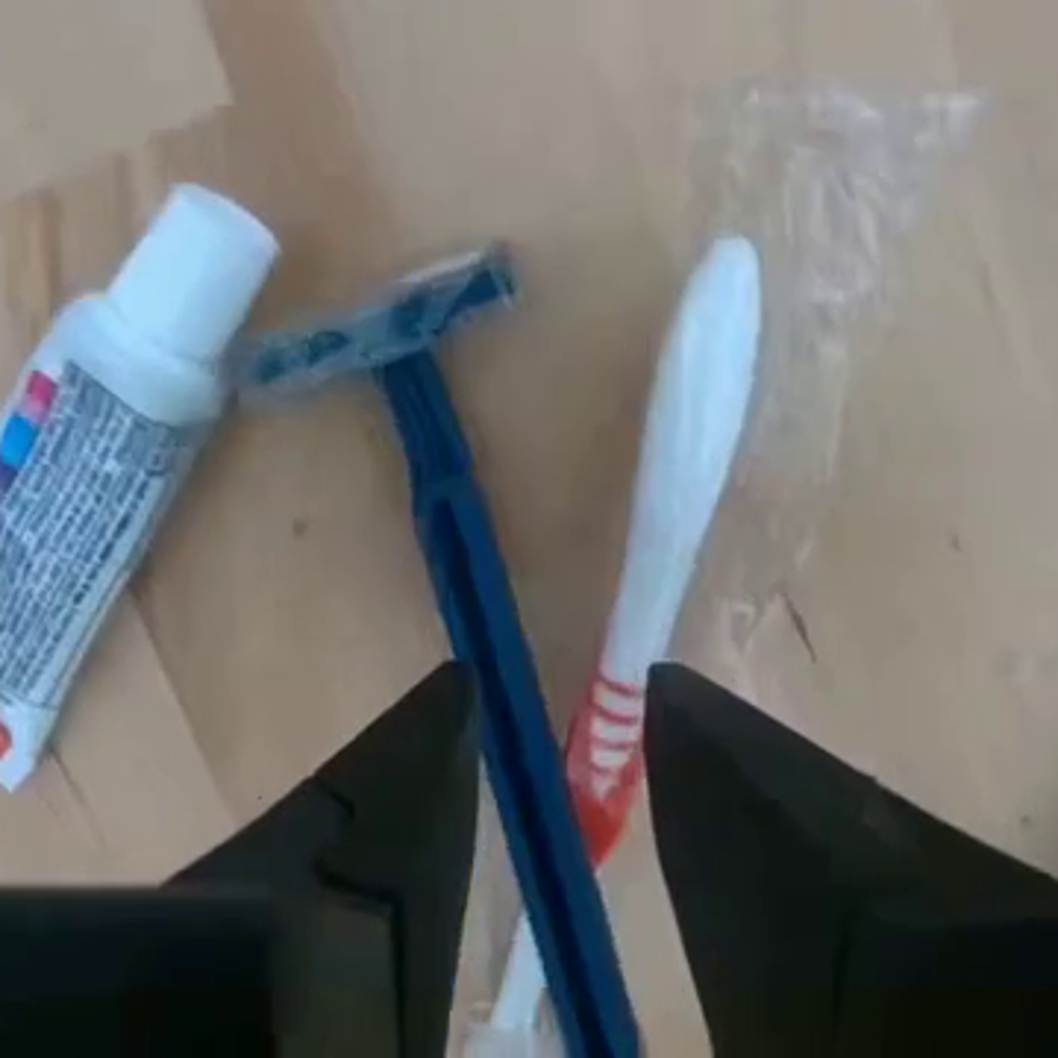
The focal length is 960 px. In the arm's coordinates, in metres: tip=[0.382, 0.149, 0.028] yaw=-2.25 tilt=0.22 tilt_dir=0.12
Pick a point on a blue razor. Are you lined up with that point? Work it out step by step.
Blue razor: pixel (451, 504)
Spot straight below the gripper: (594, 621)
Offset right in the picture ≈ -0.020 m
Offset up in the picture ≈ 0.017 m
Picture right, in the arm's axes = (cos(yaw), sin(yaw)) = (cos(-2.25), sin(-2.25)) = (-0.628, -0.778)
Picture up, in the arm's axes = (-sin(yaw), cos(yaw)) = (0.778, -0.628)
Move = offset right × picture right + offset up × picture up = -0.020 × (-0.628, -0.778) + 0.017 × (0.778, -0.628) = (0.026, 0.005) m
Target = tip + move = (0.382, 0.149) + (0.026, 0.005) = (0.408, 0.154) m
Distance to move = √(0.026² + 0.005²) = 0.026 m
Lined up (within 0.02 m)? 0.026 ≥ 0.02, so no
